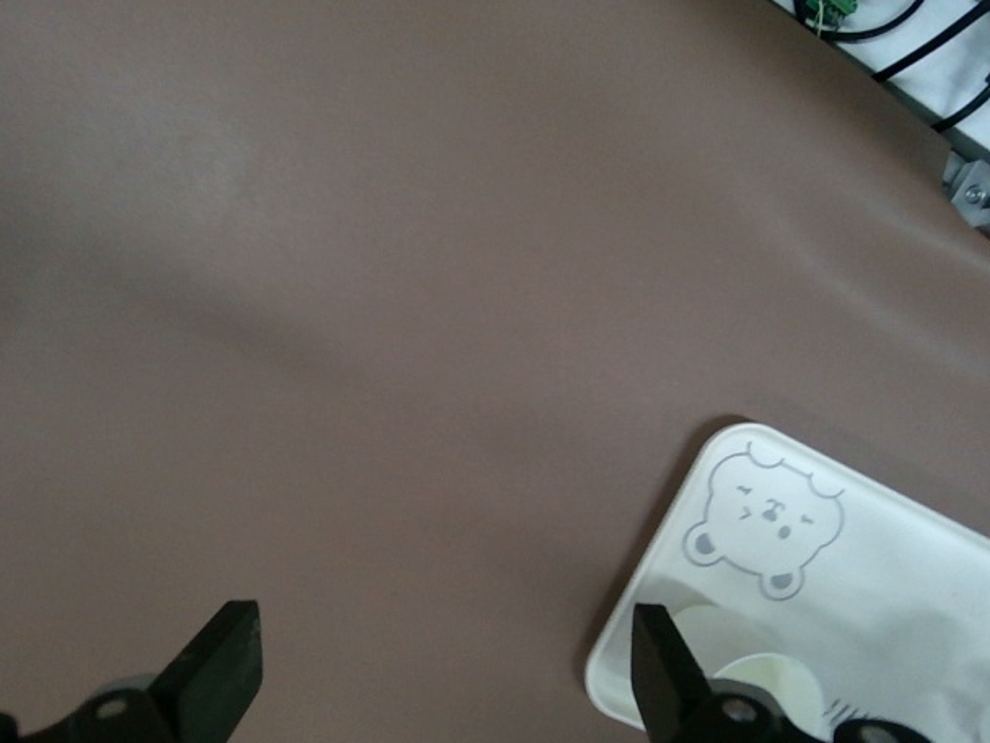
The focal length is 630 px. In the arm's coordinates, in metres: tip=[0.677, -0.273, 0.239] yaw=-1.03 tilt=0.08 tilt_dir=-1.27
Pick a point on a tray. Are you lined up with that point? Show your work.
Tray: at (889, 571)
Going straight down, the gripper lands at: (438, 454)
Gap right in the image ≈ 0.312 m
Gap up in the image ≈ -0.093 m
Image right, in the arm's axes = (cos(yaw), sin(yaw)) = (cos(-1.03), sin(-1.03)) = (0.515, -0.857)
Image up, in the arm's axes = (-sin(yaw), cos(yaw)) = (0.857, 0.515)
Move = gap right × image right + gap up × image up = 0.312 × (0.515, -0.857) + (-0.093) × (0.857, 0.515) = (0.081, -0.315) m
Goal = tip + move = (0.677, -0.273) + (0.081, -0.315) = (0.758, -0.588) m
Length of the move = √(0.081² + (-0.315)²) = 0.325 m
Lined up (within 0.02 m)? 0.325 ≥ 0.02, so no
